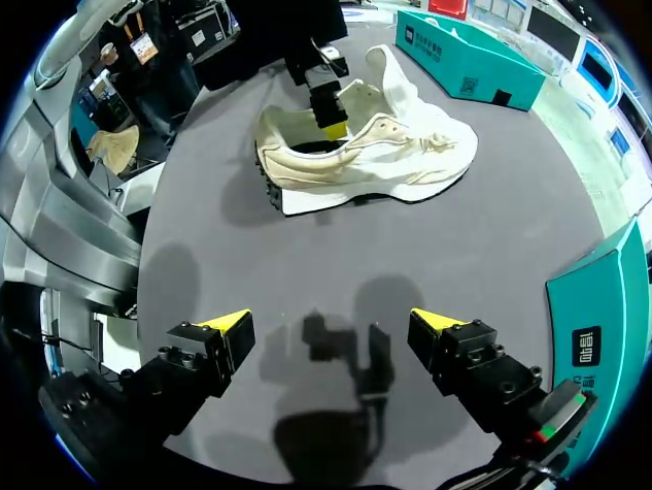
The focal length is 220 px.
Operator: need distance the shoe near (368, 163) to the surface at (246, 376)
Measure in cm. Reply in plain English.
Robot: Just about 26.0 centimetres.
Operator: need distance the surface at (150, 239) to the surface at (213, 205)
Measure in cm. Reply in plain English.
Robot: Just about 13.9 centimetres.
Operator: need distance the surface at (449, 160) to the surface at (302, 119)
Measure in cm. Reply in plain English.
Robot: Just about 18.2 centimetres.
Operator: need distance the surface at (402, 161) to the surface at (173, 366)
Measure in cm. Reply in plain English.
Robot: Just about 24.2 centimetres.
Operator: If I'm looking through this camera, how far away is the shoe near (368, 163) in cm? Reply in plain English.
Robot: 19.5 centimetres.
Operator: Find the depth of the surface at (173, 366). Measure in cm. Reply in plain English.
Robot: The camera is 5.1 centimetres from the surface at (173, 366).
